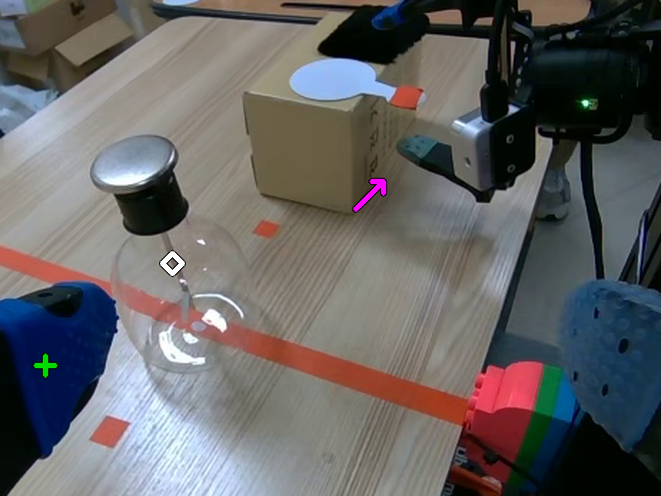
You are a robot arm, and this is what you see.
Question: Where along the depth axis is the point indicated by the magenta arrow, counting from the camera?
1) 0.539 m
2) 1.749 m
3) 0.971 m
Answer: 1) 0.539 m

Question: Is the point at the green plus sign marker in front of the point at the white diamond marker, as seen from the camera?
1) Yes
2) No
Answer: 1) Yes

